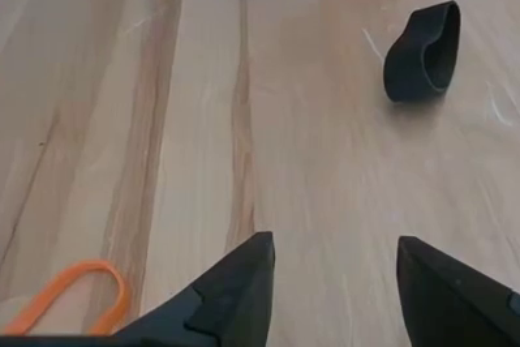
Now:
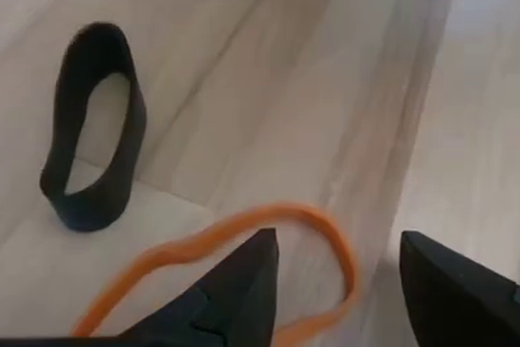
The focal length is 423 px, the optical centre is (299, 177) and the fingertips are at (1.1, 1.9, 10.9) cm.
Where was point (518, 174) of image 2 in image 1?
[224, 167]
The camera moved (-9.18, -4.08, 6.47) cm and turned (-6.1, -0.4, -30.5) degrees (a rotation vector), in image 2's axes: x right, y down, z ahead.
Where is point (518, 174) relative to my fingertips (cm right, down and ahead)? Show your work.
In image 1: (224, 167)
Lens distortion: small
Corrected for the turn = (224, 167) rotated by (6.1, 0.4, 30.5) degrees = (253, 87)
Parallax in x = 253 − 518 = -265 px
Pixels from centre = 253 − 299 = -46 px
Depth = (focal length × move right − pixels from centre × move ahead) ÷ parallax = (423 × (-9.18) − (-46) × 6.47) ÷ (-265) = (-3883.14 − (-297.62)) ÷ (-265) = -3585.52 ÷ (-265) = 13.5 cm
Right of the camera = (x − centre x) × depth ÷ focal length = (518 − 299) × 13.5 ÷ 423 = 7.0 cm
Down from the camera = (y − centre y) × depth ÷ focal length = (174 − 177) × 13.5 ÷ 423 = -0.1 cm
From the fingertips = (right, down, depth) − fingertips = (7.0, -0.1, 13.5) − (1.1, 1.9, 10.9) = (5.9, -2.0, 2.6) cm
Is that point where the fingertips would close? no
